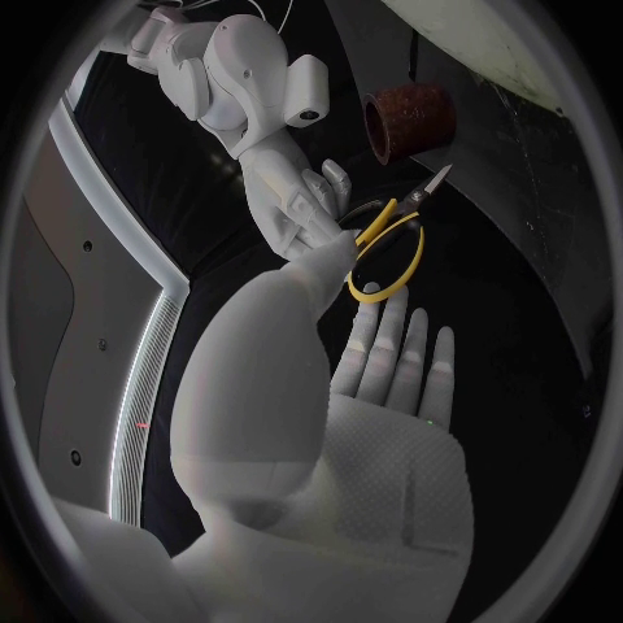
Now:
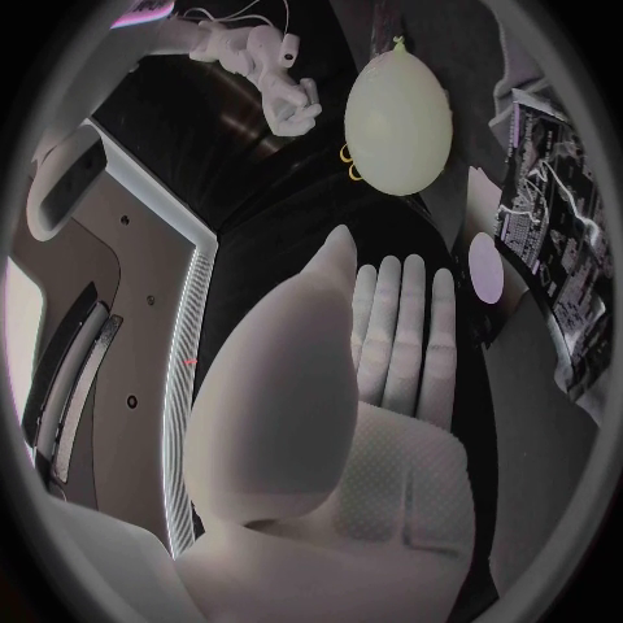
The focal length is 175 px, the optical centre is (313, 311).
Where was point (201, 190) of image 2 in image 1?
[174, 225]
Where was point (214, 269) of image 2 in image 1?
[182, 318]
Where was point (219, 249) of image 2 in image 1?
[190, 296]
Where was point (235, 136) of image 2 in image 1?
[211, 167]
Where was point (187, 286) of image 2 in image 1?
[148, 332]
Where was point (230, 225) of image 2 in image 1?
[204, 267]
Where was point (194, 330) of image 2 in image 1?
[150, 387]
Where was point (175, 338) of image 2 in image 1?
[128, 393]
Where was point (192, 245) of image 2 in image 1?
[159, 287]
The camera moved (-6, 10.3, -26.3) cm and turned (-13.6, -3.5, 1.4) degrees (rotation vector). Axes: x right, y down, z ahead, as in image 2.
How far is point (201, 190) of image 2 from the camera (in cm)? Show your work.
Match in image 1: (174, 225)
Lens distortion: too large to triangulate
Depth by eye ≈ 125.5 cm
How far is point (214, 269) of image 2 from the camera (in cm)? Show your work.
Match in image 1: (182, 318)
Lens distortion: too large to triangulate
Depth by eye ≈ 148.3 cm
